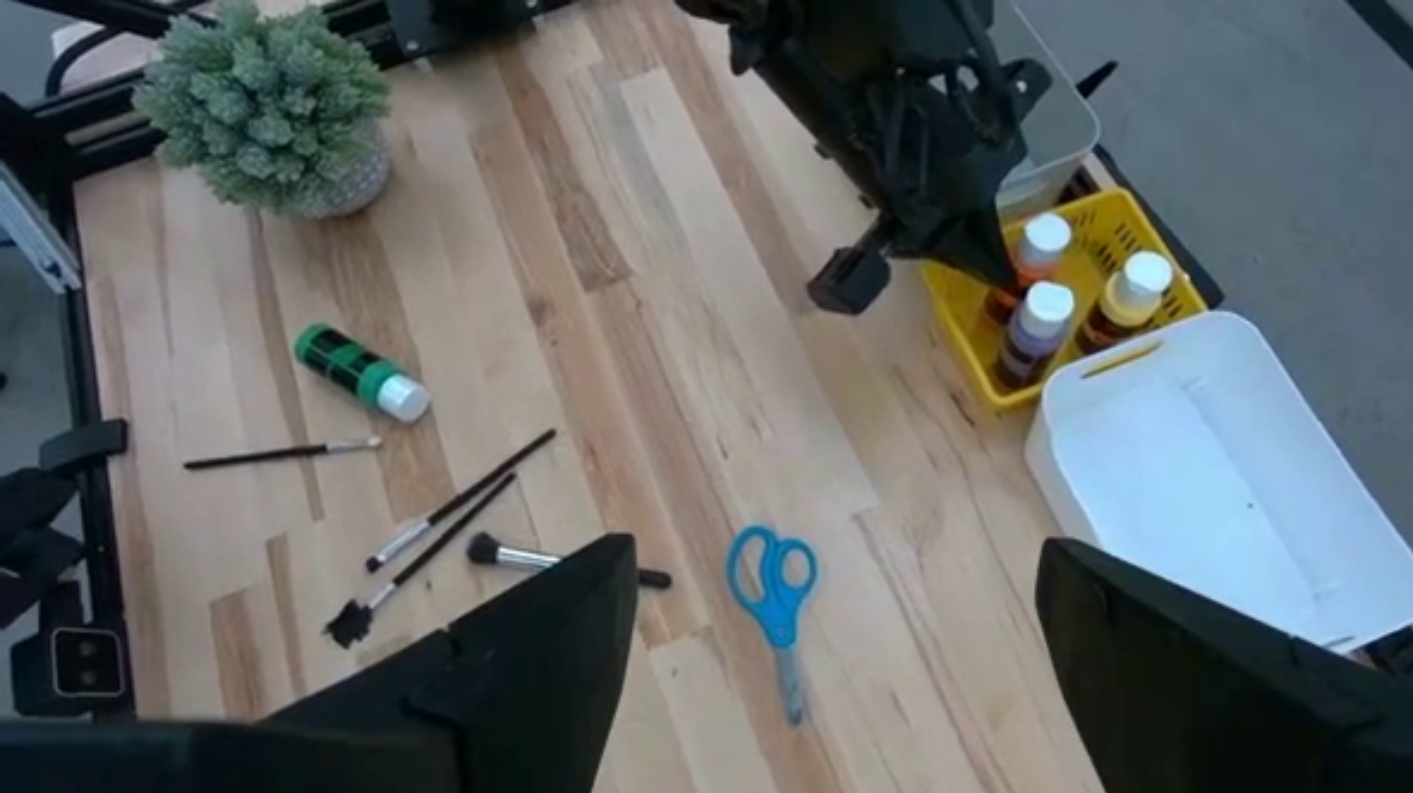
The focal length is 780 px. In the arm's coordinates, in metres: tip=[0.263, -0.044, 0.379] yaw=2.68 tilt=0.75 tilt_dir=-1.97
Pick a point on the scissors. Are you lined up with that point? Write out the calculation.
Scissors: pixel (774, 609)
Going straight down, the gripper lands at: (820, 710)
Gap right in the picture ≈ -0.028 m
Gap up in the picture ≈ 0.059 m
Picture right, in the arm's axes = (cos(yaw), sin(yaw)) = (cos(2.68), sin(2.68)) = (-0.895, 0.445)
Picture up, in the arm's axes = (-sin(yaw), cos(yaw)) = (-0.445, -0.895)
Move = gap right × picture right + gap up × picture up = -0.028 × (-0.895, 0.445) + 0.059 × (-0.445, -0.895) = (-0.001, -0.065) m
New position = tip + move = (0.263, -0.044) + (-0.001, -0.065) = (0.262, -0.109) m
Distance to move = √((-0.001)² + (-0.065)²) = 0.065 m
Lined up (within 0.02 m)? 0.065 ≥ 0.02, so no
